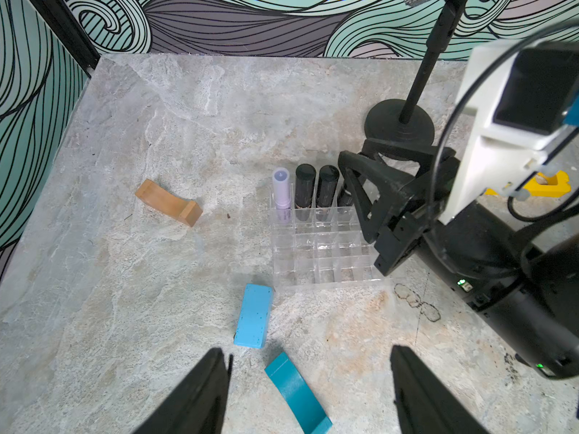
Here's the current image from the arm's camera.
**Question:** Side of the light blue block at pixel x=252, y=326 with respect to the end effector: left or right? Format: JSON
**Answer:** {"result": "left"}

**Question:** Side of the wooden block at pixel x=182, y=210 with respect to the end effector: left or right? Format: JSON
**Answer:** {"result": "left"}

**Question:** If we only count the gripper's forward direction, how far is the light blue block at pixel x=252, y=326 from the fingertips? (in centimeters) Format: JSON
**Answer:** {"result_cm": 11.2}

**Question:** Robot, how far forward along the approach axis is the wooden block at pixel x=182, y=210 from your fingertips? (in centimeters) Format: JSON
**Answer:** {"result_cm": 22.2}

